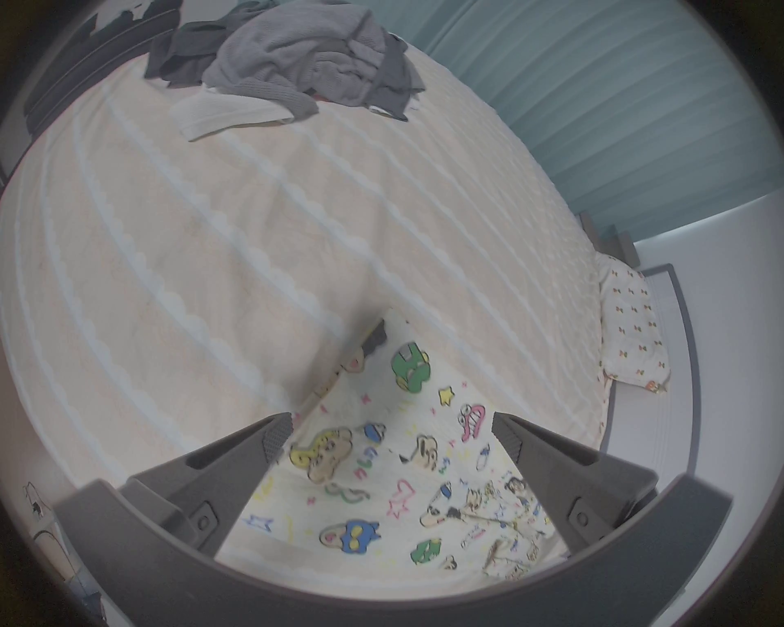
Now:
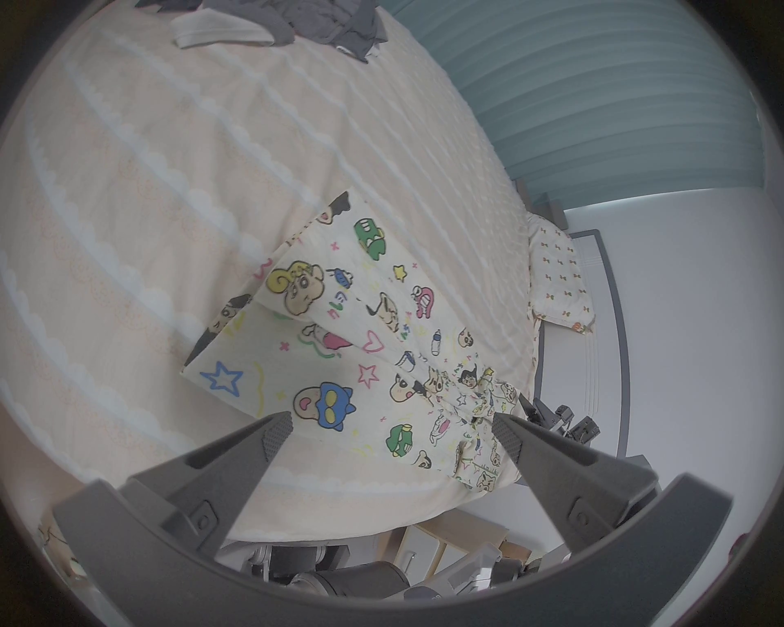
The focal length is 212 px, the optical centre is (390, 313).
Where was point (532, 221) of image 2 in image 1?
[602, 262]
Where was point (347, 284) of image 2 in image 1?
[378, 438]
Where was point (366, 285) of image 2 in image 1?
[400, 433]
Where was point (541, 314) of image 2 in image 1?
[612, 373]
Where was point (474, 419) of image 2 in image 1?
[514, 523]
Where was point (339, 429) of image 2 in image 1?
[363, 552]
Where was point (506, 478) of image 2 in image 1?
[548, 556]
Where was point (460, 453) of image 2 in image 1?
[494, 551]
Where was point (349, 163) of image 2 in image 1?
[389, 269]
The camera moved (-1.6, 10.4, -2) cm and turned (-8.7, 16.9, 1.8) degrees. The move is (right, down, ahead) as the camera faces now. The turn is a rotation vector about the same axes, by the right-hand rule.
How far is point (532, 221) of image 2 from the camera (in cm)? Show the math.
Match in image 1: (602, 262)
Lens distortion: too large to triangulate
Depth ~ 99.1 cm
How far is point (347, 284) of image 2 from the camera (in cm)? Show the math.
Match in image 1: (378, 438)
Lens distortion: too large to triangulate
Depth ~ 18.3 cm
